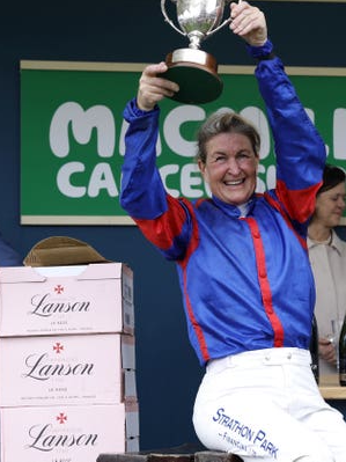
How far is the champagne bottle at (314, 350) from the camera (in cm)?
363.2
